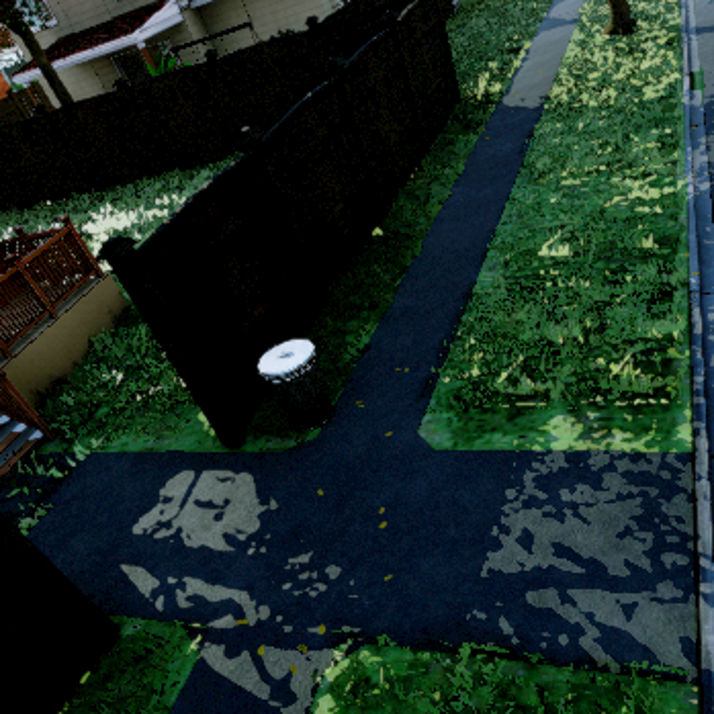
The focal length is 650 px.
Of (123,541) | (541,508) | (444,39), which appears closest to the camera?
(541,508)

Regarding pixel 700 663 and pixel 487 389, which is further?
pixel 487 389

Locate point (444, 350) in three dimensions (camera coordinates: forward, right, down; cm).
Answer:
(824, 113, -2)

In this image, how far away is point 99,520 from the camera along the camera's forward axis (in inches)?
296

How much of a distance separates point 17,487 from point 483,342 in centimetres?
627

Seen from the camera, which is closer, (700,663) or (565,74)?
(700,663)

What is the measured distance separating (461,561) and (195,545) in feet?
9.44

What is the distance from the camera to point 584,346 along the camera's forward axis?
731 cm

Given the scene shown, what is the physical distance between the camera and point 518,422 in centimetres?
671

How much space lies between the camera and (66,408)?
10247 mm

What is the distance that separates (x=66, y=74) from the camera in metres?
30.7

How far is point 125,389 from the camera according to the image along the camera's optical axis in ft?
32.4

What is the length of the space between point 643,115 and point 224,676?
40.5 ft

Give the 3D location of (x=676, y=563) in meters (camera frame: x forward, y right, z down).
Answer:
(4.77, 2.52, 1.63)

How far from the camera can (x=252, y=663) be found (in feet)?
17.1

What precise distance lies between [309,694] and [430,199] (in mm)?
9758

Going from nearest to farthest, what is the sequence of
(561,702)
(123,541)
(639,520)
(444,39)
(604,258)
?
1. (561,702)
2. (639,520)
3. (123,541)
4. (604,258)
5. (444,39)

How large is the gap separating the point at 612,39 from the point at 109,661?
60.3 feet

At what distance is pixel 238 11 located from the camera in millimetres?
27821

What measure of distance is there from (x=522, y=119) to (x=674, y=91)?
2995mm

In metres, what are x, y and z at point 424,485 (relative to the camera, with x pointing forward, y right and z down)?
(6.33, 0.68, 1.31)

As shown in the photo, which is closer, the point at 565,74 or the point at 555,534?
the point at 555,534

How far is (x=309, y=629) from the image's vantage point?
5317mm
